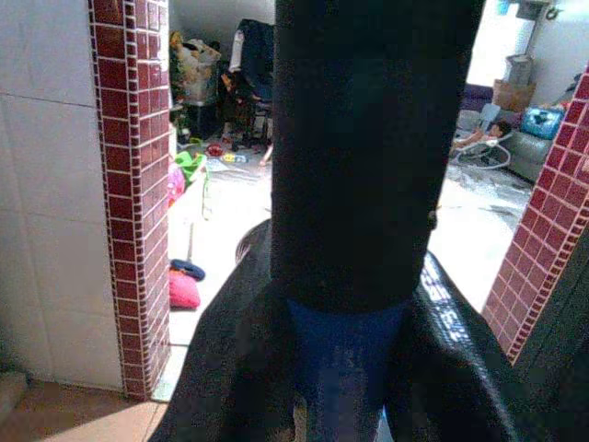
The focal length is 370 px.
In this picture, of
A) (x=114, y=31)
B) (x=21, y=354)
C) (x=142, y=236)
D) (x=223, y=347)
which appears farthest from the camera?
(x=21, y=354)

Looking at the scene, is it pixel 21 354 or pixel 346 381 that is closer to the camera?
pixel 346 381

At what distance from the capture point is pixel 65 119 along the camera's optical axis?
691mm

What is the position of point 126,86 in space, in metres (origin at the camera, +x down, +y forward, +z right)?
(-0.223, 0.651, -0.294)

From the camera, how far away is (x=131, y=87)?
653 millimetres

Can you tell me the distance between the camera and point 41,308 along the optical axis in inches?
34.78

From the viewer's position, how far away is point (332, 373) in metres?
0.064

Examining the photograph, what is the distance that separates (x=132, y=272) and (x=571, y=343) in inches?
38.96

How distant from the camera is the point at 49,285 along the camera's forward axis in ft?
2.803

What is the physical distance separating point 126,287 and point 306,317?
864 mm

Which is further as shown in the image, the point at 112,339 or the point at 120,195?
the point at 112,339

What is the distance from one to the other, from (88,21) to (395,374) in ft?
2.441

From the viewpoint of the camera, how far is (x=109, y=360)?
0.929m

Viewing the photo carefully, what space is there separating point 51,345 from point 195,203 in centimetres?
60.2

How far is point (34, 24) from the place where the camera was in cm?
63.3

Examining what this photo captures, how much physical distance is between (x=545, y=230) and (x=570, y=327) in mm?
223

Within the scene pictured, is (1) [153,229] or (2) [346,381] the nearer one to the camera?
(2) [346,381]

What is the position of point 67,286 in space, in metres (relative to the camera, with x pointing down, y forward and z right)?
(0.164, 0.850, -0.517)

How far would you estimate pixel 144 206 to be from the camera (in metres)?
0.765

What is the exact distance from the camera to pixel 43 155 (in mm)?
726

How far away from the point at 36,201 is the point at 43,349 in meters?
0.414

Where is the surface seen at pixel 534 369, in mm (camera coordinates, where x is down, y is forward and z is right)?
(370, 895, 568)

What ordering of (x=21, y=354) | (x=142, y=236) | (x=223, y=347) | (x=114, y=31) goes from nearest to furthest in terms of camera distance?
(x=223, y=347), (x=114, y=31), (x=142, y=236), (x=21, y=354)
